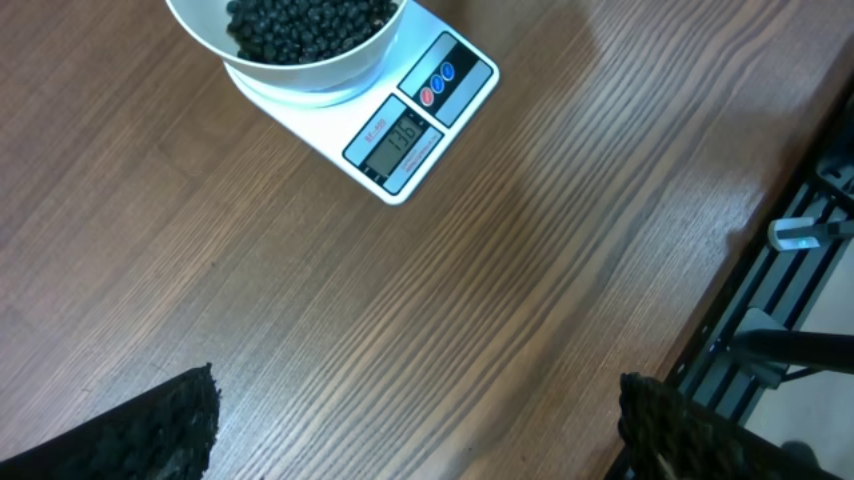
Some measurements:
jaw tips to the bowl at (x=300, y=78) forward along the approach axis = 22.4 cm
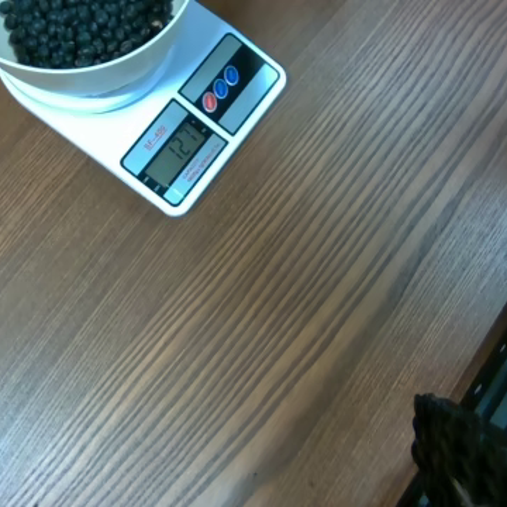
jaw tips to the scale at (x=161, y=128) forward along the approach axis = 27.9 cm
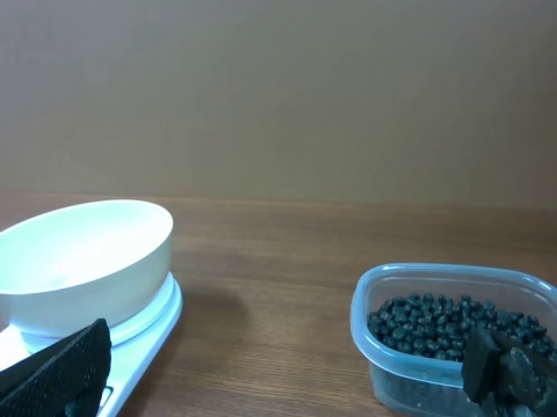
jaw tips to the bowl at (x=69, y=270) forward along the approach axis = 25.5 cm
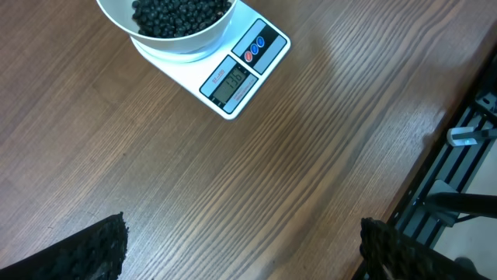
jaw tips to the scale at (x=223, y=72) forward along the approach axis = 27.9 cm
